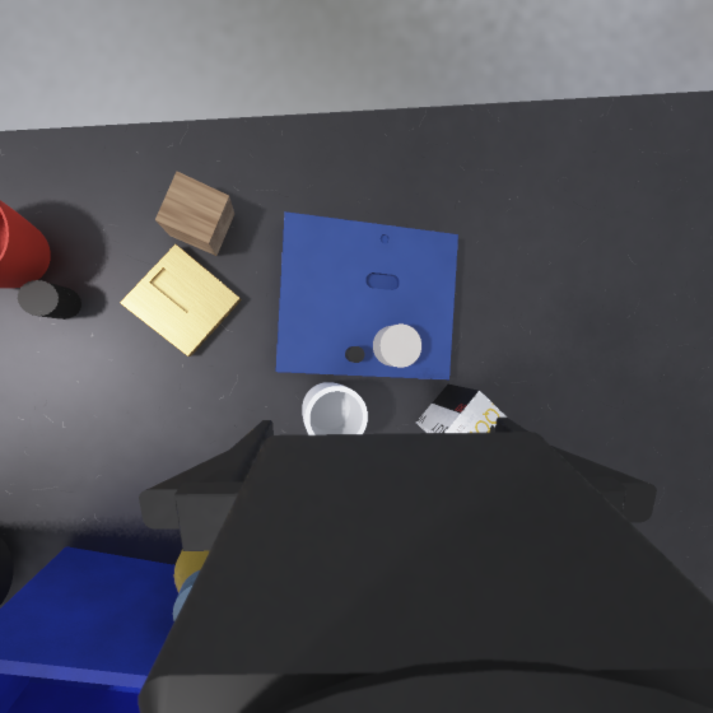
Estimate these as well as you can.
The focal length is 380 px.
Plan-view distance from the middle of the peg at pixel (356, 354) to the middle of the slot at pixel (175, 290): 15 cm
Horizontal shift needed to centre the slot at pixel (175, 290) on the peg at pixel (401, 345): 18 cm
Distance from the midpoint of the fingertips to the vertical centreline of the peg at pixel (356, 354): 3 cm
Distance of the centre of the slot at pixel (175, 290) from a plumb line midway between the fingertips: 14 cm
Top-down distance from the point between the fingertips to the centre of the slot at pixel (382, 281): 10 cm
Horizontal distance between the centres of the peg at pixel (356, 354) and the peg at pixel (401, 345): 3 cm
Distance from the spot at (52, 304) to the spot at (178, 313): 8 cm
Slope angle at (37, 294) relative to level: 0°
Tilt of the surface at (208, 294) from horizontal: 1°
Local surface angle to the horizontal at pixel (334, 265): 0°
